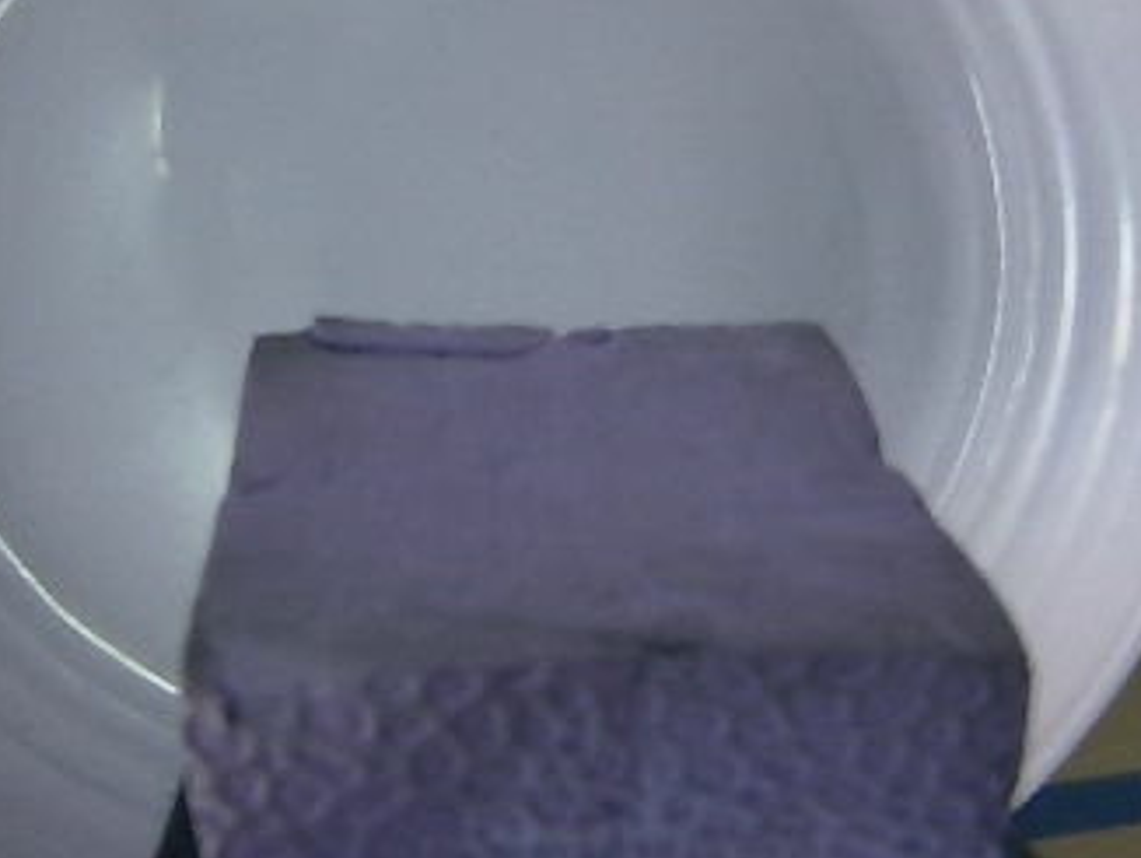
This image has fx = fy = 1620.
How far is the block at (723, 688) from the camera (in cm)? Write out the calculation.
Physical span ≈ 5.9 cm
Edges: (187, 688), (1027, 688)
Apparent span = 1027 − 187 = 840 px
Depth = focal length × physical span / apparent span = 1620 × 5.9 / 840 = 11.4 cm
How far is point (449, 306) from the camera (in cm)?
21.8
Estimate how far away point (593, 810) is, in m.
0.11
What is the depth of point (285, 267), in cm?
21.5
